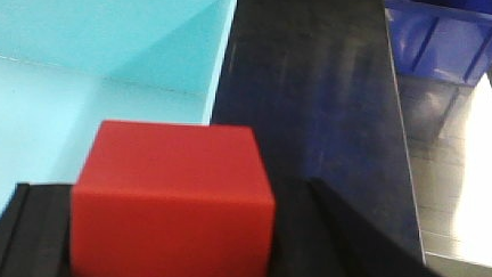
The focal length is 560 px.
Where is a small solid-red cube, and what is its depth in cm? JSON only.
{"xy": [174, 204], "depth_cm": 8.8}
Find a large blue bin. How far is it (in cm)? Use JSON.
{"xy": [31, 47], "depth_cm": 45.0}
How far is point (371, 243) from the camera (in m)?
0.09
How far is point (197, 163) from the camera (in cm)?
9.8
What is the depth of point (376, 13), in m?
0.55
